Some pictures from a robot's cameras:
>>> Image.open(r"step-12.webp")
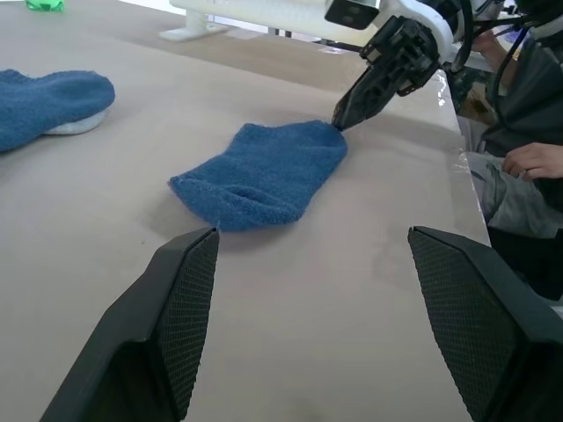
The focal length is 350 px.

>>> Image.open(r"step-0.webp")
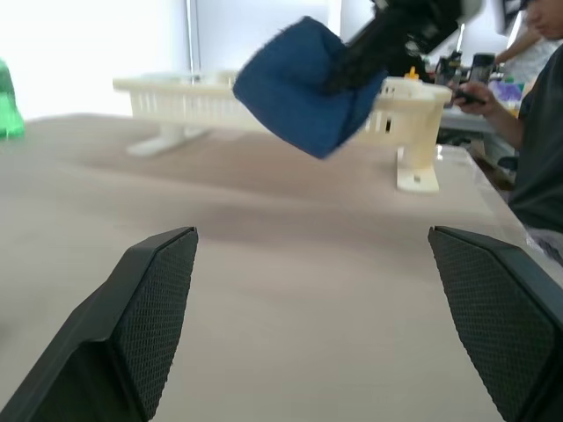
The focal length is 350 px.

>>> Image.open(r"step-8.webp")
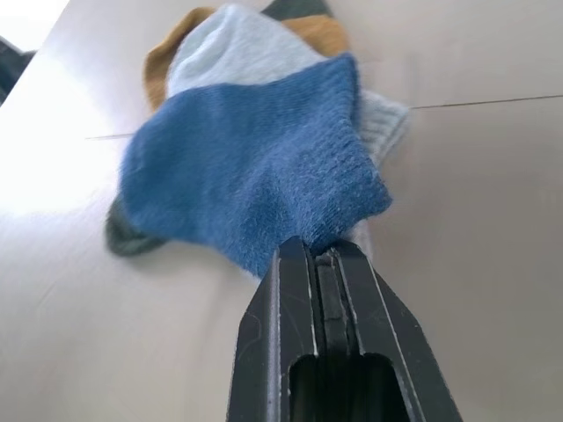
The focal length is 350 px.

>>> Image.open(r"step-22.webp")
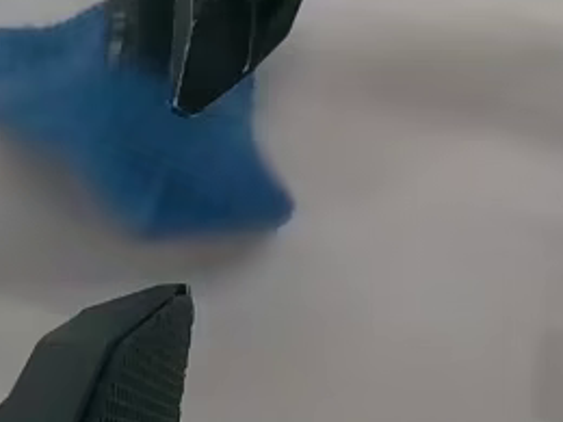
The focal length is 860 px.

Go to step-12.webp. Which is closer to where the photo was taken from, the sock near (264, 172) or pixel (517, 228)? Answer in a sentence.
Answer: When the sock near (264, 172) and pixel (517, 228) are compared by distance to the camera, the closer is the sock near (264, 172).
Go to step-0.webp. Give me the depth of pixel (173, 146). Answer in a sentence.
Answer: Pixel (173, 146) is at a depth of 56.2 cm.
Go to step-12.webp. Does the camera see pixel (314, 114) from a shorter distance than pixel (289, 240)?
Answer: no
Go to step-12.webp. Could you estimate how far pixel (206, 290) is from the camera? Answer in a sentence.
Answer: The distance from the camera to pixel (206, 290) is 8.8 cm.
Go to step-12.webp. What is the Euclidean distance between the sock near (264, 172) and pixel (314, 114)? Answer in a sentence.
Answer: The sock near (264, 172) and pixel (314, 114) are 14.8 cm apart.
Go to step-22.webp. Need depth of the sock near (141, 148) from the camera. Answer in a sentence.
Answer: In camera coordinates, the sock near (141, 148) has a depth of 20.3 cm.
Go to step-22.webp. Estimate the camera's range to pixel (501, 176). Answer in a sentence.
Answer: The camera sees pixel (501, 176) at a depth of 26.6 cm.
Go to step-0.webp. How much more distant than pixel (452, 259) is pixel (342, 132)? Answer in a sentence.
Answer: The distance from the camera to pixel (342, 132) minus the distance to pixel (452, 259) comes out to 19.0 cm.
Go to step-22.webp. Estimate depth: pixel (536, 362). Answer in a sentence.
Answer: The picture puts pixel (536, 362) at a depth of 19.7 cm.
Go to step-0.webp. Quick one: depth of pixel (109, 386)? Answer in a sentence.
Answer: Measured from the camera, pixel (109, 386) is 6.0 cm away.
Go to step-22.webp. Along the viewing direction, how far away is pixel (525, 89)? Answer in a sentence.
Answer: Along the camera's viewing axis, pixel (525, 89) is 31.9 cm out.
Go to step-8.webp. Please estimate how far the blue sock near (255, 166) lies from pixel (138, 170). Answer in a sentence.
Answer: The distance separating the blue sock near (255, 166) and pixel (138, 170) is roughly 6.2 cm.
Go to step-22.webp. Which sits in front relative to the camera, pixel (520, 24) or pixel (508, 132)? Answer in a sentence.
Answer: Between pixel (520, 24) and pixel (508, 132), the one that comes first in depth is pixel (508, 132).
